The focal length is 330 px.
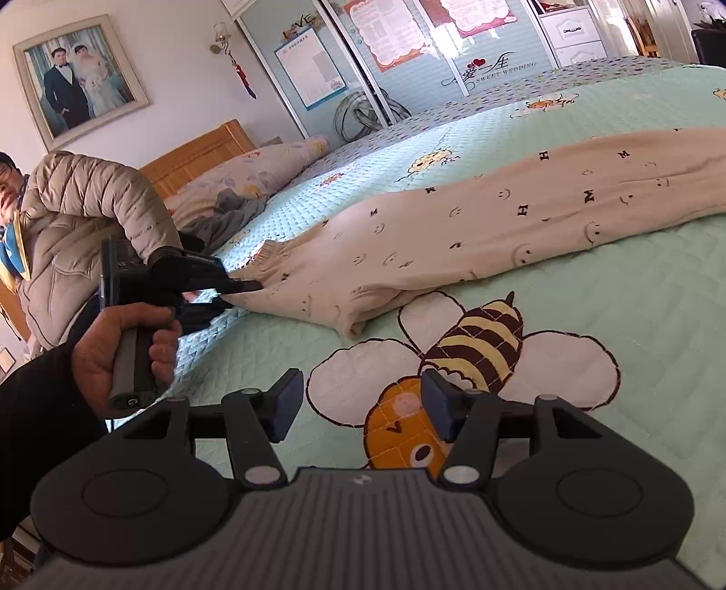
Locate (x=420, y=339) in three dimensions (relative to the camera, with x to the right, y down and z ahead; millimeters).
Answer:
(32, 25, 180)

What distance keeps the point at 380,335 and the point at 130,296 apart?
252mm

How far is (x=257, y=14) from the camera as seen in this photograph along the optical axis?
198.3 cm

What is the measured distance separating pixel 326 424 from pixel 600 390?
0.13 meters

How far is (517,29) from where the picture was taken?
4.913ft

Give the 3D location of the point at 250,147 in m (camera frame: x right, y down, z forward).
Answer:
(-0.730, -0.964, 1.998)

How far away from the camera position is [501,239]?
0.21 meters

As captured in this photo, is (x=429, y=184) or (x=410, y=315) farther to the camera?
(x=429, y=184)

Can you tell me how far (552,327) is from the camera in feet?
0.45

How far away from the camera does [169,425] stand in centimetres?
6.9

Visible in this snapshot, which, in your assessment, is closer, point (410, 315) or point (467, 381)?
point (467, 381)

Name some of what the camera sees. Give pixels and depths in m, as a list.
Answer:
- cream garment (477, 218): 0.249 m
- mint-green quilt (635, 317): 0.112 m

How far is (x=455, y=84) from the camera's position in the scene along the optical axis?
1.97 metres

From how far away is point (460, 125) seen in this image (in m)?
0.66

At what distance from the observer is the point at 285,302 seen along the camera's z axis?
0.28 m

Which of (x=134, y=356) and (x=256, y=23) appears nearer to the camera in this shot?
(x=134, y=356)

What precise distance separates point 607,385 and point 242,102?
2.69 m

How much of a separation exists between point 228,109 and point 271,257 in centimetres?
220.0
